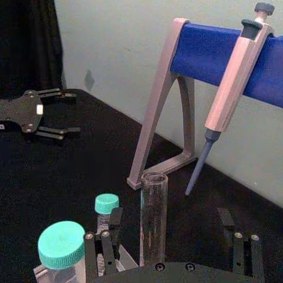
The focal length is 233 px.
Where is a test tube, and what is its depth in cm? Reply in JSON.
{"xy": [154, 213], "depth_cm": 15.6}
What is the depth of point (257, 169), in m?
0.422
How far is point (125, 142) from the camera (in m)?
0.550
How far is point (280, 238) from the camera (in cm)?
34.2
